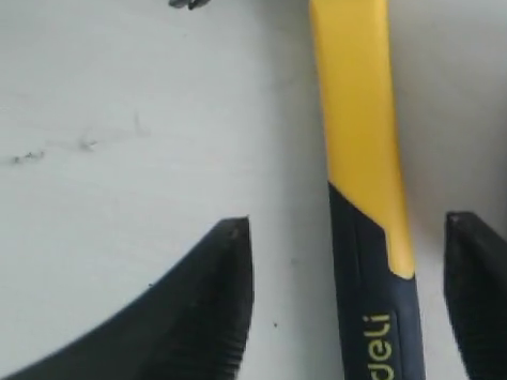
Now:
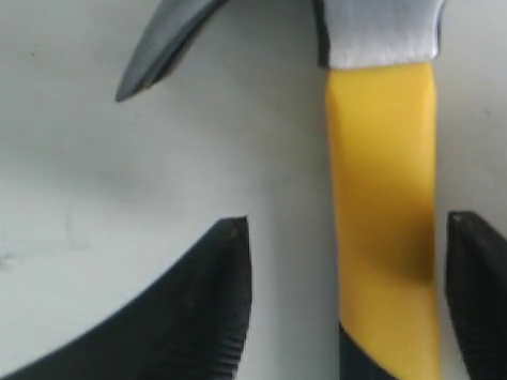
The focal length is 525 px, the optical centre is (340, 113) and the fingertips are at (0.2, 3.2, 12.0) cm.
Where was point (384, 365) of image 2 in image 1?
[361, 210]
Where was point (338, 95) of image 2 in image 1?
[316, 2]
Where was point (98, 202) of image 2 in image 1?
[156, 101]
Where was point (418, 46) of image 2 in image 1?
out of view
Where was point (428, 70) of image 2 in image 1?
out of view
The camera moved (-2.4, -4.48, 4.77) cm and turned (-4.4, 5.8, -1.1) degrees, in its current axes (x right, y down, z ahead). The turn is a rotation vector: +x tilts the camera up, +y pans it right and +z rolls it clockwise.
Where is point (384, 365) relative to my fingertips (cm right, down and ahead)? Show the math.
Same point in image 1: (361, 210)
Lens distortion: small
Corrected for the turn = (361, 210) rotated by (4.4, -5.8, 1.1) degrees = (306, 169)
Parallax in y = 169 - 365 = -196 px
Pixels from centre = 169 - 113 = 56 px
Depth = (focal length * move down - pixels from centre * move ahead) / parallax = (525 * (-4.48) - 56 * 4.77) / (-196) = (-2352 - 267.12) / (-196) = -2619.12 / (-196) = 13.4 cm
Right of the camera = (x - centre x) * depth / focal length = (384 - 340) * 13.4 / 525 = 1.1 cm
Down from the camera = (y - centre y) * depth / focal length = (365 - 113) * 13.4 / 525 = 6.4 cm
From the fingertips = (right, down, depth) - fingertips = (1.1, 6.4, 13.4) - (0.2, 3.2, 12.0) = (0.9, 3.2, 1.4) cm
Is that point where the fingertips would close? no
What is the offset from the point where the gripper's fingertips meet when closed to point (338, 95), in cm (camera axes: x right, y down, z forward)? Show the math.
Same point in image 1: (316, 2)
Lens distortion: small
Corrected for the turn = (316, 2) rotated by (4.4, -5.8, 1.1) degrees = (264, -43)
Parallax in y = -43 - 95 = -138 px
Pixels from centre = -43 - 113 = -156 px
Depth = (focal length * move down - pixels from centre * move ahead) / parallax = (525 * (-4.48) - (-156) * 4.77) / (-138) = (-2352 - (-744.12)) / (-138) = -1607.88 / (-138) = 11.7 cm
Right of the camera = (x - centre x) * depth / focal length = (338 - 340) * 11.7 / 525 = 0.0 cm
Down from the camera = (y - centre y) * depth / focal length = (95 - 113) * 11.7 / 525 = -0.4 cm
From the fingertips = (right, down, depth) - fingertips = (0.0, -0.4, 11.7) - (0.2, 3.2, 12.0) = (-0.2, -3.6, -0.3) cm
Is that point where the fingertips would close? no
